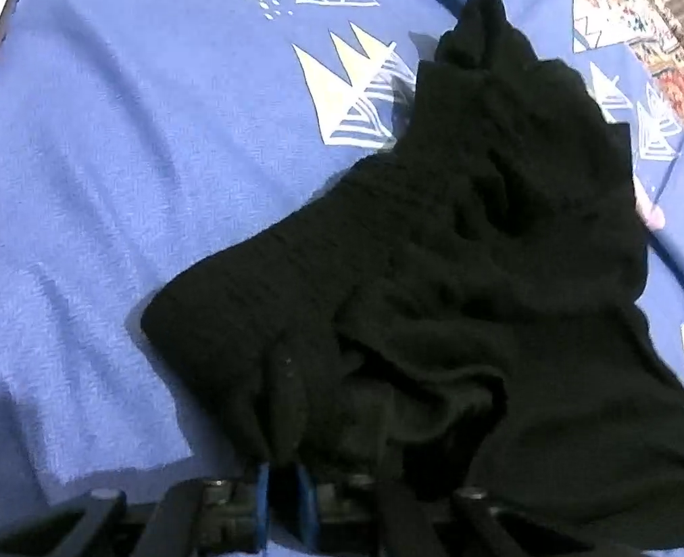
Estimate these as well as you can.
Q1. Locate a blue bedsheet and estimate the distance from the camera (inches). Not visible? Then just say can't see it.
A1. (140, 110), 9.0 inches

